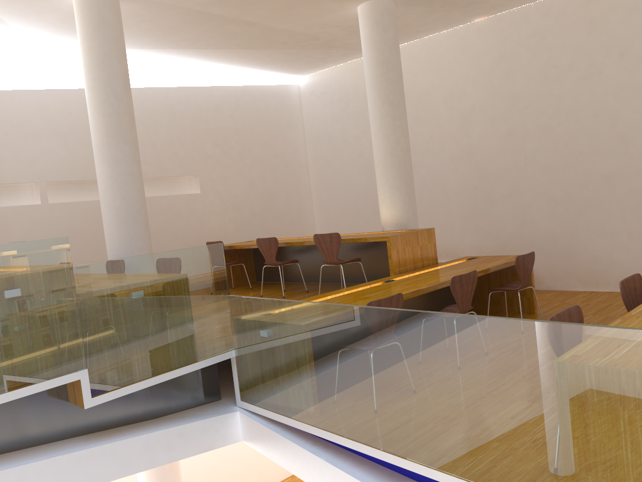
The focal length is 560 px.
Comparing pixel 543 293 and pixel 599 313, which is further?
pixel 543 293

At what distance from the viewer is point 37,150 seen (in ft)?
21.6

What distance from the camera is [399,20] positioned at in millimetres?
6895

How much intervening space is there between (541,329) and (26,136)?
632 cm

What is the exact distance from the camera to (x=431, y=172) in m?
7.90

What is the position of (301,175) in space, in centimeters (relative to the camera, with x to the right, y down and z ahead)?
(-33, -112, 954)

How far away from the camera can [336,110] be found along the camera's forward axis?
29.7 ft

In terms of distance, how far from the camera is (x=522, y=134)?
22.6ft

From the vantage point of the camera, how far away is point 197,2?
230 inches

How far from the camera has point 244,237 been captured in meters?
8.64

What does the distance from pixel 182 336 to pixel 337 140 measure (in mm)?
5987

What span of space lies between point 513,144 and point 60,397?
19.1 feet

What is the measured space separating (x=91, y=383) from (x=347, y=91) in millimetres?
6689

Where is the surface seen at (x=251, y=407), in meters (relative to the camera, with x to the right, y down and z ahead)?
(-0.49, 1.17, 3.92)

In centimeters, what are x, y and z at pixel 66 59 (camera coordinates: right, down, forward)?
(-320, -228, 699)

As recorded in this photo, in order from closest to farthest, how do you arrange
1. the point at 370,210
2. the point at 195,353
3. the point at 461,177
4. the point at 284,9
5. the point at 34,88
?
the point at 195,353 < the point at 284,9 < the point at 34,88 < the point at 461,177 < the point at 370,210

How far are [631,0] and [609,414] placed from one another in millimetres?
5487

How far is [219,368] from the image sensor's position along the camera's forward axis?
4930 mm

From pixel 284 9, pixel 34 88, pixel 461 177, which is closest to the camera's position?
pixel 284 9

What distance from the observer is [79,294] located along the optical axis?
3189mm

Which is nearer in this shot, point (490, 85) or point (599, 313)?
point (599, 313)

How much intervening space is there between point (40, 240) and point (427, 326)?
6.95 feet
